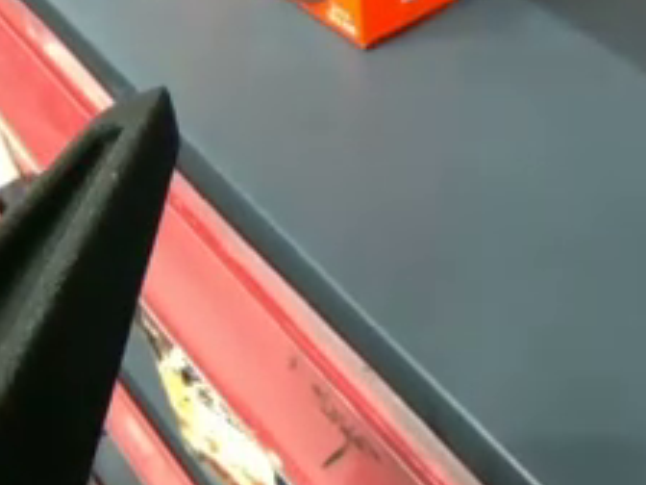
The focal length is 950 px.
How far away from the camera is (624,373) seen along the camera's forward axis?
0.23 m

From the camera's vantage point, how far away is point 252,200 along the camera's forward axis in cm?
28.2

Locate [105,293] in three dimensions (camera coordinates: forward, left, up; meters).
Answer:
(0.104, 0.022, -0.005)

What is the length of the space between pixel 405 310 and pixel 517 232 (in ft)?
0.13

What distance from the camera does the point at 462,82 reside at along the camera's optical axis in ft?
0.99

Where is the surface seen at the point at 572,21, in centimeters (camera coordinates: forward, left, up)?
(31.6, -8.7, 7.7)

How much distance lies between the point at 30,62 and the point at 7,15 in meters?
0.02

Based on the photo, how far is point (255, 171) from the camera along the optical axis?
29.0 centimetres

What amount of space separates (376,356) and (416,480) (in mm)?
34

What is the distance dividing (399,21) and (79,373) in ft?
0.80

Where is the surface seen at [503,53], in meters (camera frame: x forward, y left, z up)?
(0.310, -0.061, 0.063)

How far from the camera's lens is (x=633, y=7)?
0.32 meters

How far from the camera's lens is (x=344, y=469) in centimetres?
25.1

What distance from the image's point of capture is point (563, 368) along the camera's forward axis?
23.3cm

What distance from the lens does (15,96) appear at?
376 millimetres

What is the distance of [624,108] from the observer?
0.29 meters

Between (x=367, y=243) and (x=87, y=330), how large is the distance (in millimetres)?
170
